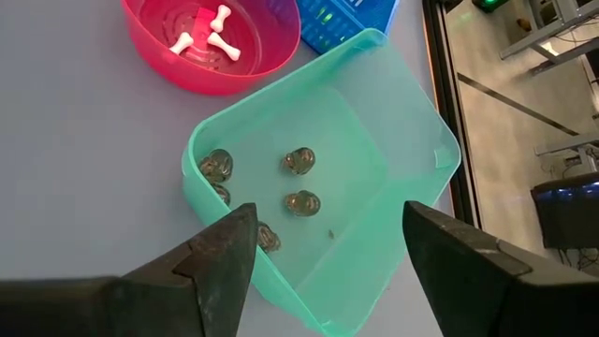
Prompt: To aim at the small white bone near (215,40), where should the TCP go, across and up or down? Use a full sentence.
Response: Lining up the fingers on the small white bone near (215,40) means moving them 0.071 m left and 0.065 m up.

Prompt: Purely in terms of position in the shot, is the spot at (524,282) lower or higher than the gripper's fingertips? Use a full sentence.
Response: In the shot, the spot at (524,282) appears lower than the gripper's fingertips.

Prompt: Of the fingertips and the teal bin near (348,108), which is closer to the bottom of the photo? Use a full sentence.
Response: The fingertips are nearer the bottom of the photo than the teal bin near (348,108).

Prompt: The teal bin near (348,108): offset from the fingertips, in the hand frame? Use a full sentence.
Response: My fingers reach the teal bin once I move 0.036 m right, 0.008 m up and 0.191 m forward.

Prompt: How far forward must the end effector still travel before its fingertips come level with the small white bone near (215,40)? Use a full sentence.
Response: Projected onto the approach axis, the distance from the fingertips to the small white bone near (215,40) comes to 0.144 m.

